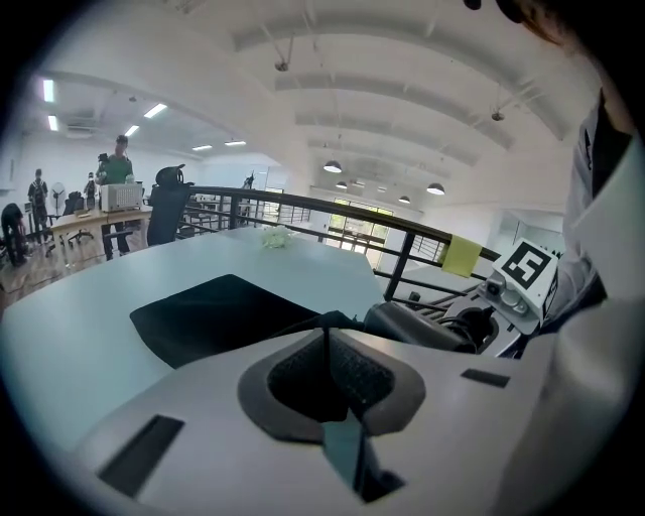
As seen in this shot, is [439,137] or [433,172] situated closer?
[439,137]

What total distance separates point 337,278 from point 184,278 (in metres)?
0.43

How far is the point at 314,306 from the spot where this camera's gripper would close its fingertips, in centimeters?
22.4

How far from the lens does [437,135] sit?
2.74 m

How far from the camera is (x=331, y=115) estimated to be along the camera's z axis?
126.46 inches

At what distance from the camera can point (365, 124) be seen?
129.49 inches

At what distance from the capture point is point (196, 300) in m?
0.23

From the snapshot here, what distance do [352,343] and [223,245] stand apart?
63.8 cm

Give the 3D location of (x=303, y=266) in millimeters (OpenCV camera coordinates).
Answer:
(-68, 35, 530)

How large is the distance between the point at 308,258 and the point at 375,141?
16.577 feet

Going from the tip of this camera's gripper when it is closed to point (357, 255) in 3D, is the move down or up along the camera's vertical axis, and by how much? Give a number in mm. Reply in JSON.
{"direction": "up", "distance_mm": 59}

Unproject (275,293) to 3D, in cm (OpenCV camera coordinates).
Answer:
(-10.9, 8.6, 33.5)

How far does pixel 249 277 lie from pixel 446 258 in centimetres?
120.1

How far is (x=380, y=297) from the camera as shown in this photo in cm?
42.3

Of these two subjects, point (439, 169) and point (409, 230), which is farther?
point (439, 169)

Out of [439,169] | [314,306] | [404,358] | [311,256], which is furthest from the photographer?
[439,169]

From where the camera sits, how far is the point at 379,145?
3977 millimetres

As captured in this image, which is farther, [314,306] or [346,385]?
[314,306]

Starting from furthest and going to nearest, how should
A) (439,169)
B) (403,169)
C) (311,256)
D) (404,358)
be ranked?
1. (403,169)
2. (439,169)
3. (311,256)
4. (404,358)

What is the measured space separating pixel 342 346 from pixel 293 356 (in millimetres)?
33

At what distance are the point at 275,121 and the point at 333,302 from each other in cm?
448.7

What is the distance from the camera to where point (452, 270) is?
35.99 inches

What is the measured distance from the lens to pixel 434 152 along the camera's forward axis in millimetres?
3388

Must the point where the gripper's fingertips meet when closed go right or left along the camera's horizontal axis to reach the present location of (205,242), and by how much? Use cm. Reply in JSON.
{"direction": "left", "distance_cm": 49.5}

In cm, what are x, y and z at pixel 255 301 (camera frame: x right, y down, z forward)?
(-13.5, 9.1, 28.3)

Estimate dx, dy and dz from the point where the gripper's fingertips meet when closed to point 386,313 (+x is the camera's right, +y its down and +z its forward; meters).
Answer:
(0.061, 0.009, 0.043)

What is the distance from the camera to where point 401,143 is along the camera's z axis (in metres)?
3.57
